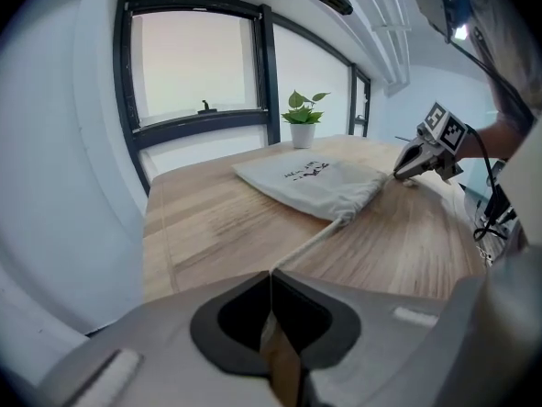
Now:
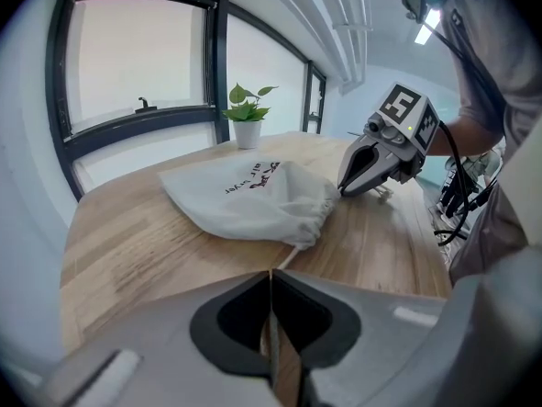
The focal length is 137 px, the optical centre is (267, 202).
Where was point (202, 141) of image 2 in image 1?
[256, 141]
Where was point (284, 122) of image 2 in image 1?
[331, 125]
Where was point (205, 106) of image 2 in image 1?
[259, 110]
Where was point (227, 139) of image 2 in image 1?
[278, 140]
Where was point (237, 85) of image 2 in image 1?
[295, 92]
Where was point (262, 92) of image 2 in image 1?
[317, 98]
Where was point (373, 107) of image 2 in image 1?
[420, 109]
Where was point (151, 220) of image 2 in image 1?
[242, 191]
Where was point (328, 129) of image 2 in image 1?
[375, 132]
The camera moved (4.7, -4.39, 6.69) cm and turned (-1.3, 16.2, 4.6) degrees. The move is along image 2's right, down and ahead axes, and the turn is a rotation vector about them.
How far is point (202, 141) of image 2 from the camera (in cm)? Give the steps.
Match in image 1: (256, 141)
Lens distortion: too large to triangulate
Estimated depth ≈ 82.9 cm
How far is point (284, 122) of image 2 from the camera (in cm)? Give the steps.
Match in image 1: (331, 125)
Lens distortion: too large to triangulate
Estimated depth ≈ 156.8 cm
